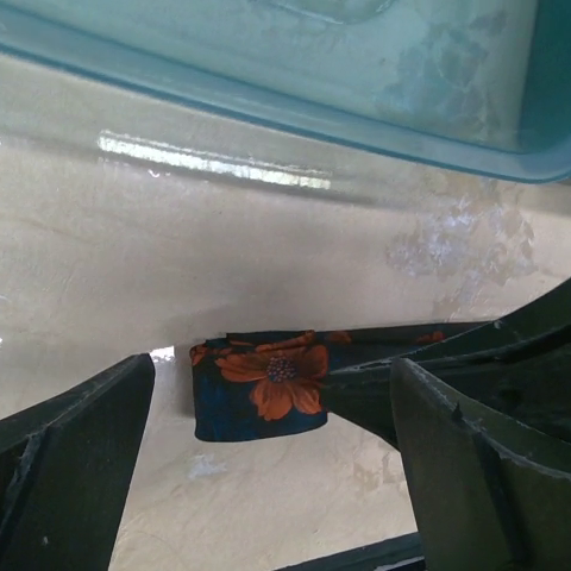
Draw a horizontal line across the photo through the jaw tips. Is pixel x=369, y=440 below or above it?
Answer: below
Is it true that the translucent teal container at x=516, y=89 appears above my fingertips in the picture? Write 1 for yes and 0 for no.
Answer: 1
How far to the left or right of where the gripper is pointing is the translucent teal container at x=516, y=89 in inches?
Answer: right: 6.0
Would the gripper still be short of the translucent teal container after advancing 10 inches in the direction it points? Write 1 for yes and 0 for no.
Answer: 0
